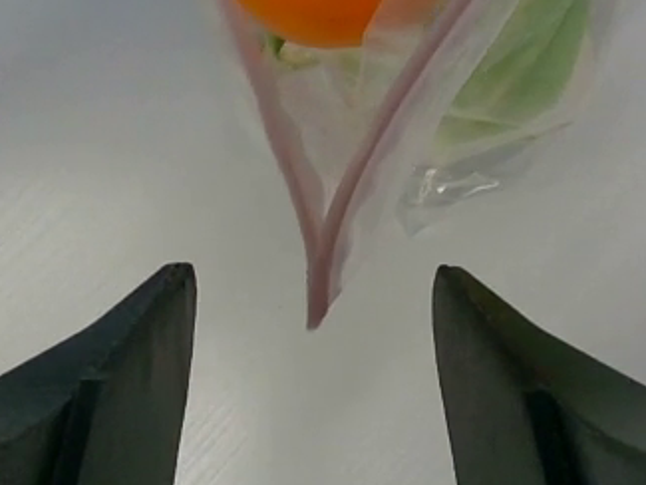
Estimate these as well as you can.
For the log: distance between the surface at <505, 458> and the surface at <54, 416>? ~53 mm
What distance separates the surface at <161, 74> from the camera? ~377 mm
Looking at this photo, what's the depth of the surface at <482, 146>? ~379 mm
Is the surface at <505, 458> or is the surface at <338, 340> the farther one from the camera? the surface at <338, 340>
